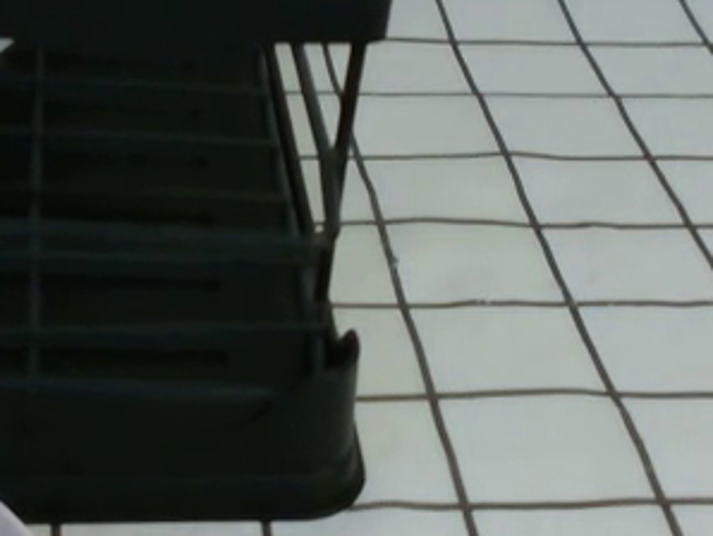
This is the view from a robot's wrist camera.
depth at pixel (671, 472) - 0.376m
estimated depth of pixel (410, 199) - 0.463m
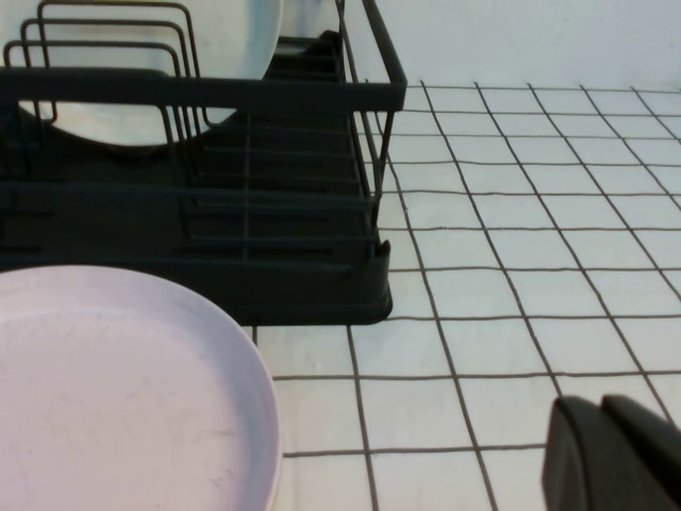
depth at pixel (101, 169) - 0.422m
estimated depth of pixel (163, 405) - 0.290m
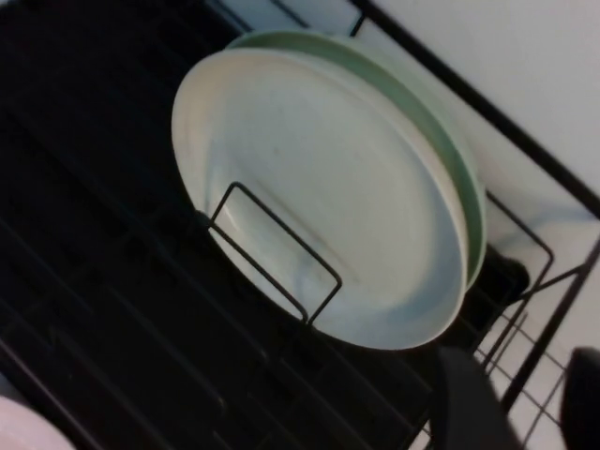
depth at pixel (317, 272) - 0.392m
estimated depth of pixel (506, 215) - 0.460m
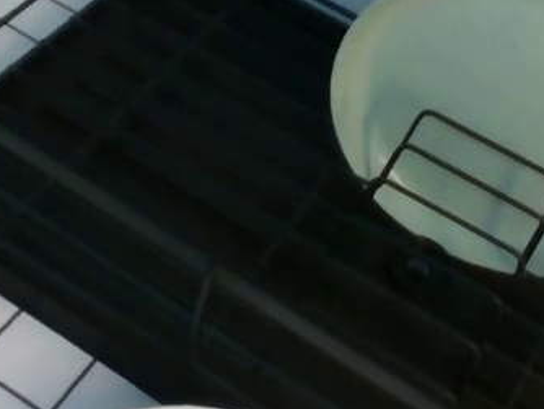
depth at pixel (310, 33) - 0.693m
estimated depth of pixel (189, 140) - 0.610m
